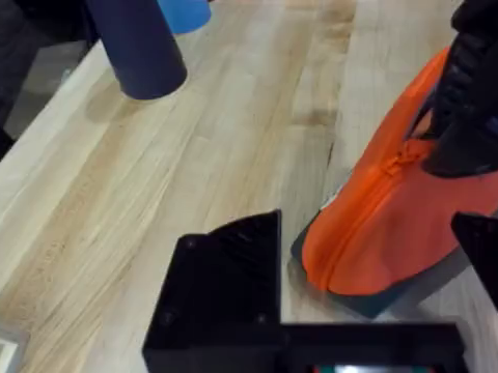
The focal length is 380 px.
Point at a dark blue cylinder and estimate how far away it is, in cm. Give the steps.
Pixel: (143, 52)
Opposite edges: (108, 54), (168, 30)
Size in pixels = √((168 − 108)² + (54 − 30)²) = 65 px
True size ≈ 6.4 cm
Distance from the camera = focal length × true size ÷ size in pixels = 380 × 6.4 ÷ 65 = 37.4 cm
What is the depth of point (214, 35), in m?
0.471
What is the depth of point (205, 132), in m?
0.373
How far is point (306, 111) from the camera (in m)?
0.381
